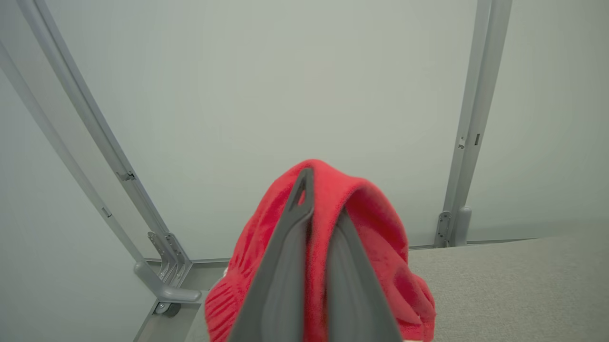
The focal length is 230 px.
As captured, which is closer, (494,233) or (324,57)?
(324,57)

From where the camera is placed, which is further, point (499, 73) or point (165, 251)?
point (165, 251)

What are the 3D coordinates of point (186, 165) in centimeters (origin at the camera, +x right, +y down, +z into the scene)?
(-37.2, 0.8, 72.8)

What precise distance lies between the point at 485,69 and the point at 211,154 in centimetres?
76.0

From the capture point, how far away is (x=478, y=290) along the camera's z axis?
39.7cm

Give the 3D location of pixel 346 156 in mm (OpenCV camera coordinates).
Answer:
(120, -21, 674)

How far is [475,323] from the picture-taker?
1.154 ft

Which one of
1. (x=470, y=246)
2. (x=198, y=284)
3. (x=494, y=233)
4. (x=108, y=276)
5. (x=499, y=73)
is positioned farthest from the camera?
(x=198, y=284)

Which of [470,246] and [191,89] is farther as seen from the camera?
[191,89]

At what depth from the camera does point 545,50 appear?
51.6 centimetres

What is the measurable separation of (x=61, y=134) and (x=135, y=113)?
0.655 ft

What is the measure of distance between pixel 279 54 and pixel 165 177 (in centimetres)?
54.3

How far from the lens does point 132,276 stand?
2.375 ft

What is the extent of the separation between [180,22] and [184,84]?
0.146 m

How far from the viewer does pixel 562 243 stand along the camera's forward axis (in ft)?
1.507

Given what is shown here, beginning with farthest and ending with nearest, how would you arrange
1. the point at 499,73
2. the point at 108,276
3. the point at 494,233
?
1. the point at 494,233
2. the point at 108,276
3. the point at 499,73

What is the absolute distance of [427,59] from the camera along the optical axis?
54.3 cm

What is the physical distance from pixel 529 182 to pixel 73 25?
52.70 inches

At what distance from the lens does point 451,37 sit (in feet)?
1.705

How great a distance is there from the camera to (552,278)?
39.4 cm

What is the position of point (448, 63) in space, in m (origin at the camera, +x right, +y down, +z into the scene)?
(0.342, -0.237, 0.546)

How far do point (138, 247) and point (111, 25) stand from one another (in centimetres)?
70.0

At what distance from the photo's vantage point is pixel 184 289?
0.833m
